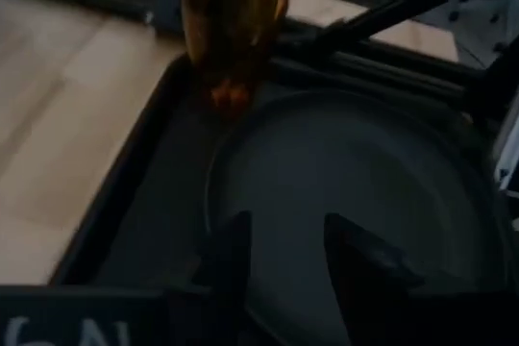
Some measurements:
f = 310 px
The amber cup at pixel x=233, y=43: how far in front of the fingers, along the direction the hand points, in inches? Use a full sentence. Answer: To be level with the amber cup at pixel x=233, y=43, the gripper must still advance 7.5 inches.
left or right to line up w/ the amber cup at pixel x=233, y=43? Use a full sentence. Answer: For alignment with the amber cup at pixel x=233, y=43, the direction of travel is left.
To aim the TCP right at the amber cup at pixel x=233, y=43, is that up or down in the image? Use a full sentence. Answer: To point right at the amber cup at pixel x=233, y=43, the image-frame shift for the gripper is up.
